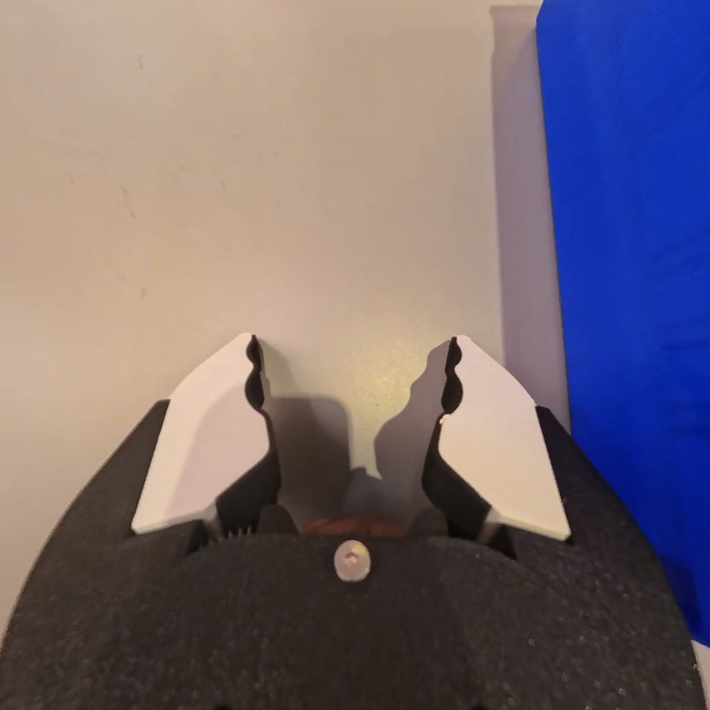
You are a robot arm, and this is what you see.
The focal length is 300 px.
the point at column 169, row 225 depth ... 152 millimetres
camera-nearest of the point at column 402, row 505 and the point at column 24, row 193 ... The point at column 402, row 505
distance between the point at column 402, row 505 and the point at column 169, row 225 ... 177 millimetres
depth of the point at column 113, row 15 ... 174 millimetres
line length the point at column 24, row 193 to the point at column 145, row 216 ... 65 millimetres
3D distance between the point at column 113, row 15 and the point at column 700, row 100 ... 282 millimetres
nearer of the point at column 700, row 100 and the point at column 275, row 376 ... The point at column 700, row 100
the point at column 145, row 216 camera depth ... 153 millimetres
